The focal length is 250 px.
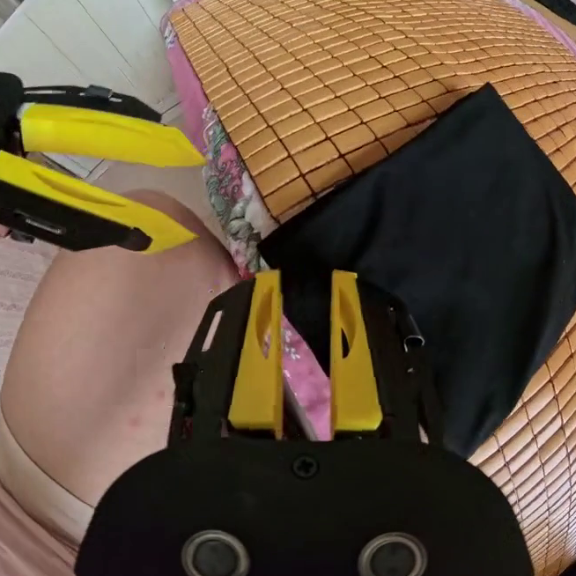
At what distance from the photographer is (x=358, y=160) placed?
0.386 ft

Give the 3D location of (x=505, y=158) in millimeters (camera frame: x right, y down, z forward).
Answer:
(139, -82, 105)

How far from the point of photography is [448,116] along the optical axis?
0.112 m

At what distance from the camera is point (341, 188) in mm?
113

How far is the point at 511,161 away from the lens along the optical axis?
104 millimetres

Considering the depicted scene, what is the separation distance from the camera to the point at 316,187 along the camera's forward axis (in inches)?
4.64

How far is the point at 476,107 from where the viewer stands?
110 mm

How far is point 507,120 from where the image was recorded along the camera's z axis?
0.106 m

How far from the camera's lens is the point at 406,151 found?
0.371 ft

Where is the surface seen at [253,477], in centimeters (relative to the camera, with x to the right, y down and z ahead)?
(-0.8, 4.1, 4.4)

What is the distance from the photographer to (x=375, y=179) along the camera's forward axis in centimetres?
11.4
